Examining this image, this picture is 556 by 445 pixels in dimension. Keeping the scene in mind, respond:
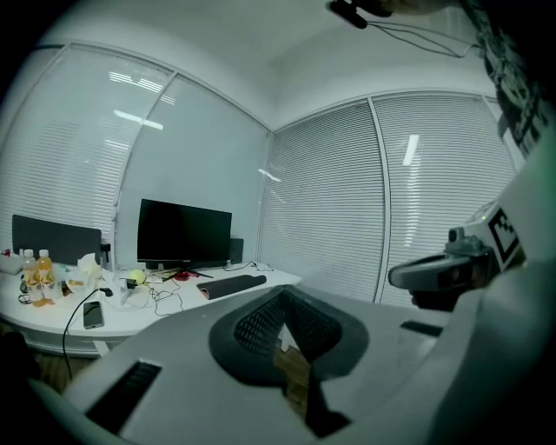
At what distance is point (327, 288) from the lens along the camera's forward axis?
95.6 cm

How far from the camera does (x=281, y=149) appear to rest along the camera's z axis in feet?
4.677

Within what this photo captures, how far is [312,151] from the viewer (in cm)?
119.0

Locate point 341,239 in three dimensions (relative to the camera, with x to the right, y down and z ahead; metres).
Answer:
(0.480, 0.137, 0.962)

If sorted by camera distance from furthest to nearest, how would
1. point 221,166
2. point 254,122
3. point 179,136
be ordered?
point 254,122 > point 221,166 > point 179,136

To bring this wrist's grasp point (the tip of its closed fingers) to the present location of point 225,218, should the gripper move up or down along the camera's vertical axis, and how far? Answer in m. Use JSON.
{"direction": "up", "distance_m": 0.079}

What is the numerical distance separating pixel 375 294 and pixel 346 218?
24.35 inches

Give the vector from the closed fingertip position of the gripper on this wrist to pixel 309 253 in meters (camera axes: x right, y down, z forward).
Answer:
(0.244, 0.216, 0.979)

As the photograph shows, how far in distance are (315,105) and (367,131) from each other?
2.504ft

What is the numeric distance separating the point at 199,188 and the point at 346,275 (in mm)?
1361

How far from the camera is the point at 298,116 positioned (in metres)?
1.371

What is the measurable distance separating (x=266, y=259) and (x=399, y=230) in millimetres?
1212

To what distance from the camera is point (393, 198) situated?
0.775m

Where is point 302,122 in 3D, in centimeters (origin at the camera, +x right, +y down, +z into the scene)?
(26.2, -116.6, 130.2)

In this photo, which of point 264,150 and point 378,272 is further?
point 264,150

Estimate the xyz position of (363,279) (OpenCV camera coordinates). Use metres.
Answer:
(0.618, 0.428, 0.832)

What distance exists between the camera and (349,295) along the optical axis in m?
0.859

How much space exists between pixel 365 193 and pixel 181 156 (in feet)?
4.817

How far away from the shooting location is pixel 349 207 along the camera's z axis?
95.8cm

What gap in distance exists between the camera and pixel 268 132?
58.61 inches

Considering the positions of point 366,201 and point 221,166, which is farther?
point 221,166

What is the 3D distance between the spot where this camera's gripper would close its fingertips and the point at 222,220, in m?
0.948

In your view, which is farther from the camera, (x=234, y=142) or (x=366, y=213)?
(x=234, y=142)

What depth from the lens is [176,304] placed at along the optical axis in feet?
1.459

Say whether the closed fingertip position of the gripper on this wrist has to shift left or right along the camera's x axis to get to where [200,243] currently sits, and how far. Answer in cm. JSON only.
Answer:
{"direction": "left", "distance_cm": 56.2}

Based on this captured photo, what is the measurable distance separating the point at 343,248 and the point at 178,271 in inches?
48.34

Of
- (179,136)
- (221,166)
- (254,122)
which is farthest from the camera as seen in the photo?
(254,122)
